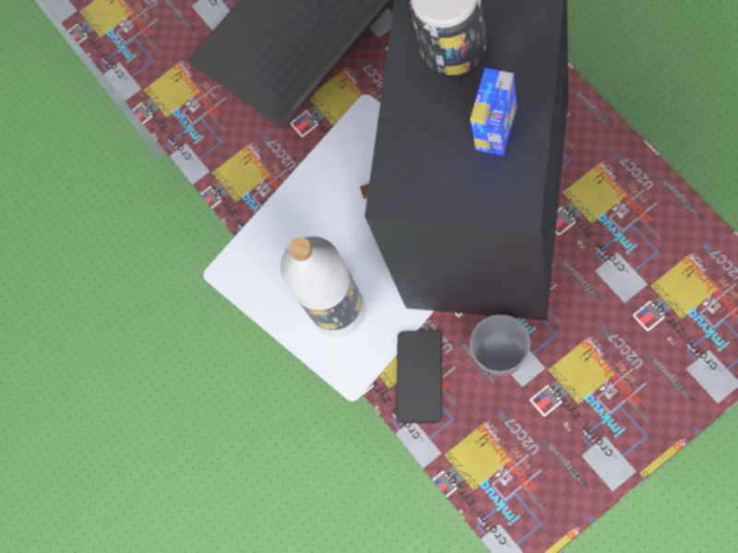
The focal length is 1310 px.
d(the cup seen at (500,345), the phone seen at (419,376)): 13 cm
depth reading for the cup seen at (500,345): 202 cm
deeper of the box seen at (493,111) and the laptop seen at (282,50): The laptop
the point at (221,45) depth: 224 cm
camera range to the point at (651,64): 299 cm
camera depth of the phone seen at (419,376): 202 cm
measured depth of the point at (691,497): 269 cm
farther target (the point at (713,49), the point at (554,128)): The point at (713,49)
